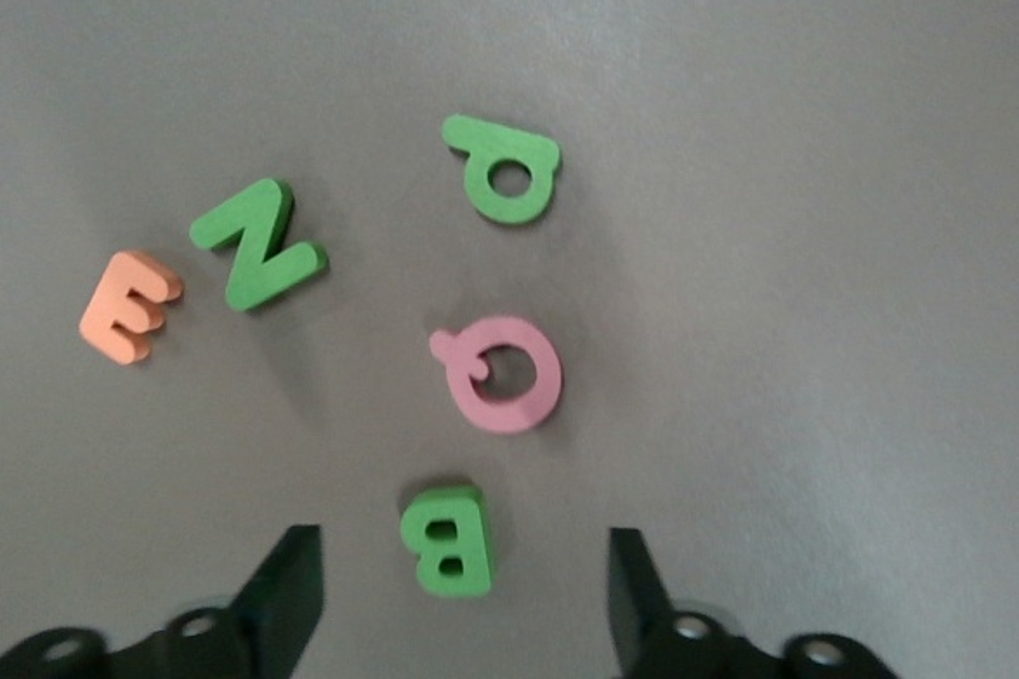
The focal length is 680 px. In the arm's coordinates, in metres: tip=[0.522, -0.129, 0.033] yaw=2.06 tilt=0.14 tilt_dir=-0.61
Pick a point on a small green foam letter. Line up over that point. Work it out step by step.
Small green foam letter: pixel (443, 525)
Spot straight below the gripper: (483, 522)
Error right in the picture: about -0.014 m
Error up in the picture: about -0.005 m
Picture right, in the arm's axes = (cos(yaw), sin(yaw)) = (cos(2.06), sin(2.06)) = (-0.470, 0.883)
Picture up, in the arm's axes = (-sin(yaw), cos(yaw)) = (-0.883, -0.470)
Move = error right * picture right + error up * picture up = -0.014 * (-0.470, 0.883) + (-0.005) * (-0.883, -0.470) = (0.011, -0.010) m
New position = tip + move = (0.522, -0.129) + (0.011, -0.010) = (0.533, -0.139) m
Length of the move = sqrt(0.011^2 + (-0.010)^2) = 0.015 m
Lined up to begin with (within 0.02 m)? 0.015 < 0.02, so yes
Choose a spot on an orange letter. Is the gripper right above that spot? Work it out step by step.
Orange letter: pixel (124, 309)
Spot straight below the gripper: (483, 522)
Error right in the picture: about -0.108 m
Error up in the picture: about 0.062 m
Picture right, in the arm's axes = (cos(yaw), sin(yaw)) = (cos(2.06), sin(2.06)) = (-0.470, 0.883)
Picture up, in the arm's axes = (-sin(yaw), cos(yaw)) = (-0.883, -0.470)
Move = error right * picture right + error up * picture up = -0.108 * (-0.470, 0.883) + 0.062 * (-0.883, -0.470) = (-0.004, -0.125) m
New position = tip + move = (0.522, -0.129) + (-0.004, -0.125) = (0.518, -0.254) m
Length of the move = sqrt((-0.004)^2 + (-0.125)^2) = 0.125 m
Lined up (within 0.02 m)? 0.125 >= 0.02, so no
